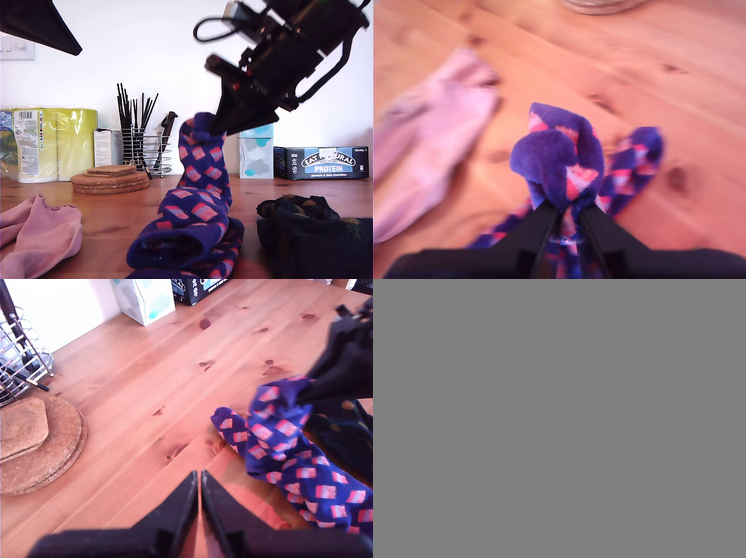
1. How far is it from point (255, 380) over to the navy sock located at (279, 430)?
21.6 cm.
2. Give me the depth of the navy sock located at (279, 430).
29.3 cm.
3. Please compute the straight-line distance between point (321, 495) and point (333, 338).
16.7 cm.
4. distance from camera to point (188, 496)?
10.2 cm.
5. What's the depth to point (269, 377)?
49.1 cm.
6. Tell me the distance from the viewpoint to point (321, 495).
29.4 cm.
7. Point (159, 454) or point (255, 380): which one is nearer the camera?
Point (159, 454).
